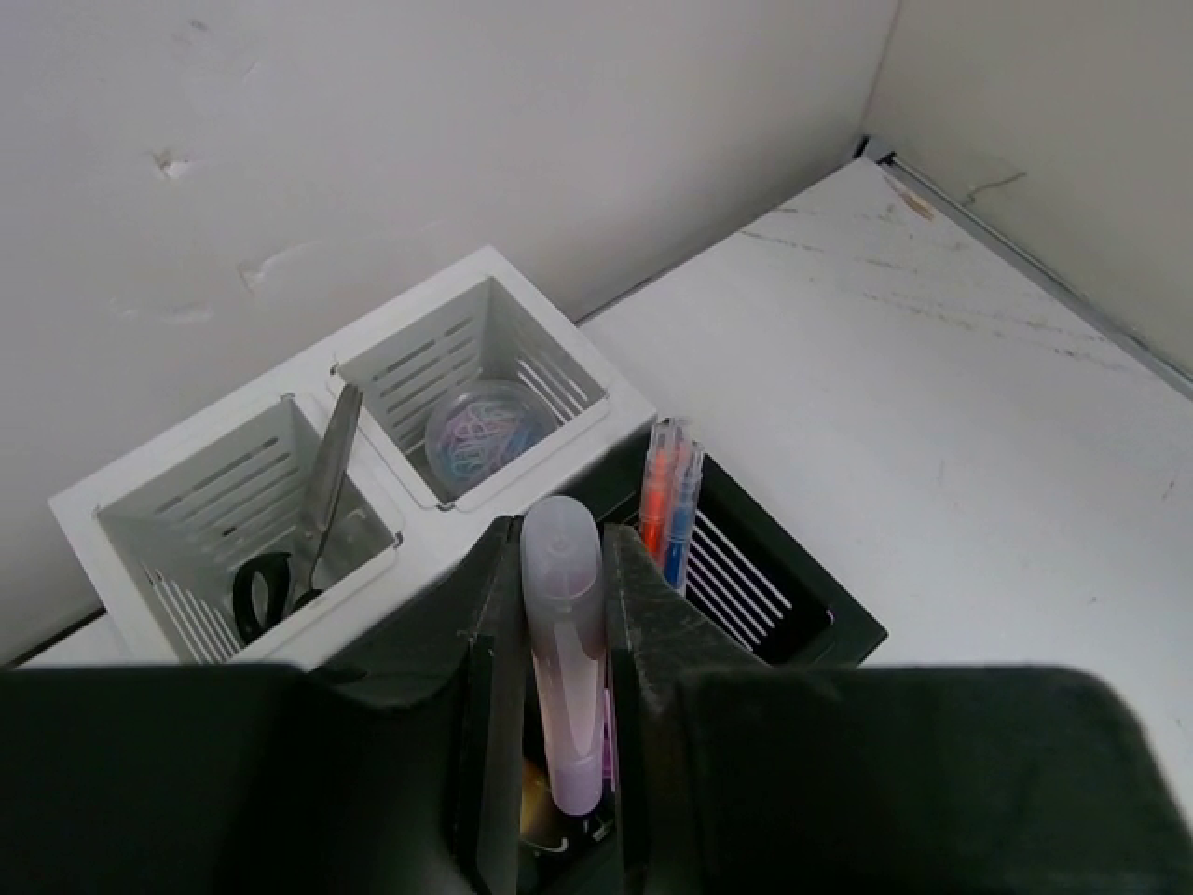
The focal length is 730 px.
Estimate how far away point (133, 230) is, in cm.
27.4
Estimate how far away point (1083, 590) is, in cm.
38.0
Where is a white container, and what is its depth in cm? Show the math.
Position in the image: (163, 523)
Edge pixels: (117, 621), (589, 343)
Span in pixels = √((589 − 117)² + (621 − 343)²) = 548 px
Actual span ≈ 18.4 cm
Depth = focal length × actual span / span in pixels = 730 × 18.4 / 548 = 24.5 cm
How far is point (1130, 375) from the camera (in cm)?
44.8
